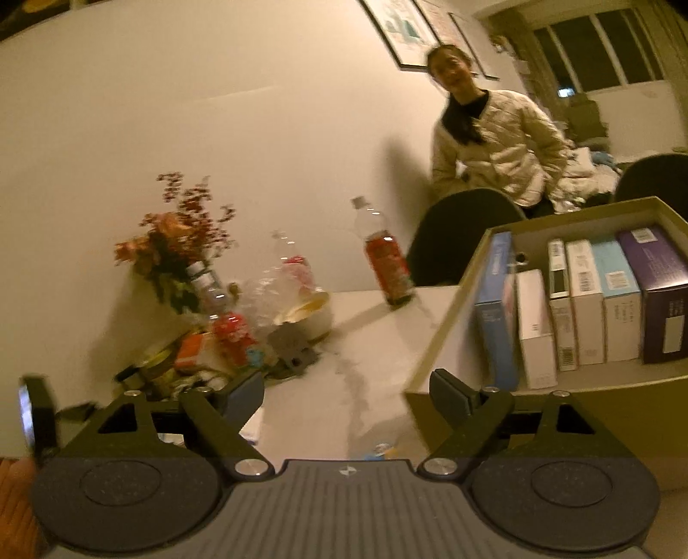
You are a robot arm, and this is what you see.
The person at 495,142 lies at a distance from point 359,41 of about 75.0 cm.
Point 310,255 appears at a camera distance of 90.9 cm.
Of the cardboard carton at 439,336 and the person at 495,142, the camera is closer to the cardboard carton.
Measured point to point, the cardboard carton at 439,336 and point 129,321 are 65.6 cm apart.
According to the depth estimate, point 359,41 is 108.4 cm from the camera.
